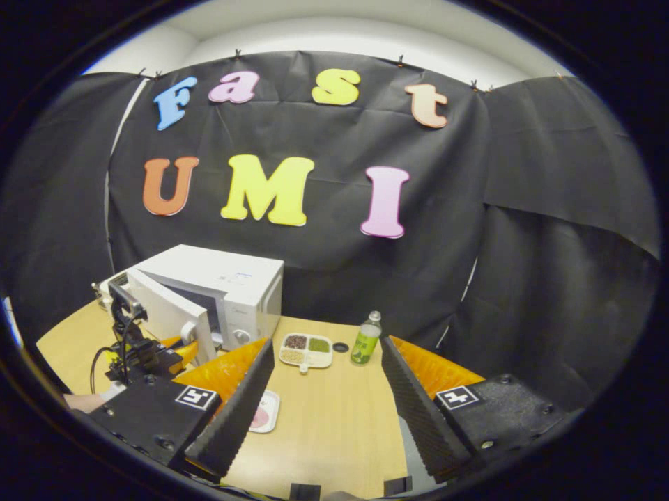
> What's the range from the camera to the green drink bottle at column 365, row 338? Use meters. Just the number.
0.555
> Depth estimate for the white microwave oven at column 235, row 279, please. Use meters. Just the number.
0.549
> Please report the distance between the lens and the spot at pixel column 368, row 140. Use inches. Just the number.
29.8
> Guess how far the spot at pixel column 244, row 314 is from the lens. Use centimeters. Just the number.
45.2
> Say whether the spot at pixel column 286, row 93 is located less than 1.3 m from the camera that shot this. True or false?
true
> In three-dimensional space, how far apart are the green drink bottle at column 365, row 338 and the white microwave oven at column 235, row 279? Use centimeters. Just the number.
39.4
